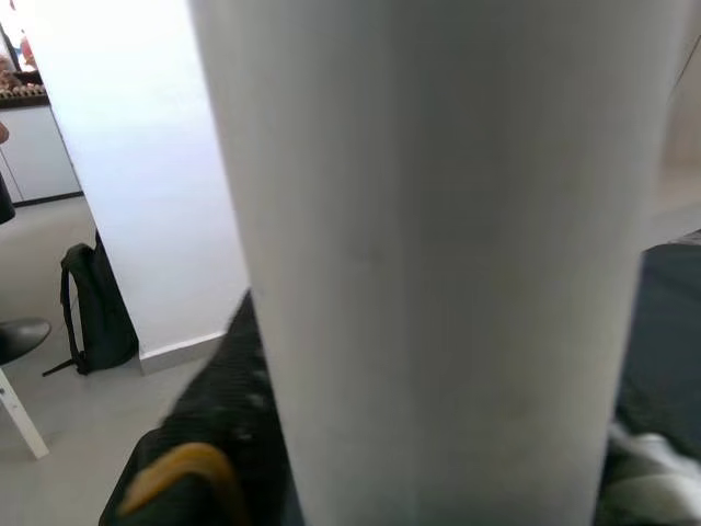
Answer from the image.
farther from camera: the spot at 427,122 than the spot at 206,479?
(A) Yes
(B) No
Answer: B
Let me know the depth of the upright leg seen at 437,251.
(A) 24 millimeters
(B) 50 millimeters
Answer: B
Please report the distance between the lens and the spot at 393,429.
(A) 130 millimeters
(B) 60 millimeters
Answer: B
